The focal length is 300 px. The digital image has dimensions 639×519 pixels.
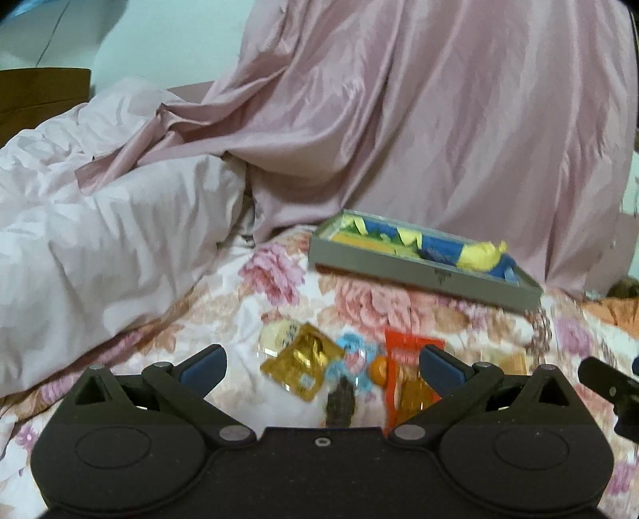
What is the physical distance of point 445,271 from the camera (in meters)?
0.359

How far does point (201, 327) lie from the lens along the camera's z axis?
353mm

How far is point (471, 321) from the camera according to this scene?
388mm

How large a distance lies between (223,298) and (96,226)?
0.726 feet

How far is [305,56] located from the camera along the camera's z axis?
1.636 feet

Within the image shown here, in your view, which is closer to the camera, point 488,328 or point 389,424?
point 389,424

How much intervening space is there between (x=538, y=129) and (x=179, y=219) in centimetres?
75.1

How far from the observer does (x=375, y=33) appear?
1.620 feet

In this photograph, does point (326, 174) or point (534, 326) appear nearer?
point (534, 326)

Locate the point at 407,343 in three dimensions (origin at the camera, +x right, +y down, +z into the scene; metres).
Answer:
(0.098, 0.079, 0.333)

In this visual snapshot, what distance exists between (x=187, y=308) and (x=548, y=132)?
0.832 meters

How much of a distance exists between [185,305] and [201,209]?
5.22 inches

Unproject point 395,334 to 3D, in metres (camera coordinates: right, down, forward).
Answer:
(0.084, 0.068, 0.336)

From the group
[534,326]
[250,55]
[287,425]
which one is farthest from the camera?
[250,55]

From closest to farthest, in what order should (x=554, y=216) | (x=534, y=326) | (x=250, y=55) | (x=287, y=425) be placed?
(x=287, y=425) < (x=534, y=326) < (x=250, y=55) < (x=554, y=216)

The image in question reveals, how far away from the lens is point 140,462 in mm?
41

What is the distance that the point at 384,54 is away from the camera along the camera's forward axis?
0.496 metres

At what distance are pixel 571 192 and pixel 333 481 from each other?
0.886m

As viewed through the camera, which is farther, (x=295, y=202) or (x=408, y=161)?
(x=408, y=161)

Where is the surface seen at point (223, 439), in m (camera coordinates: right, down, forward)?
(-0.022, 0.036, 0.056)

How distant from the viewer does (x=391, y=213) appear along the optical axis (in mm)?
677

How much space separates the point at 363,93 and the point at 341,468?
0.631 m

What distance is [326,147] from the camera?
1.616ft
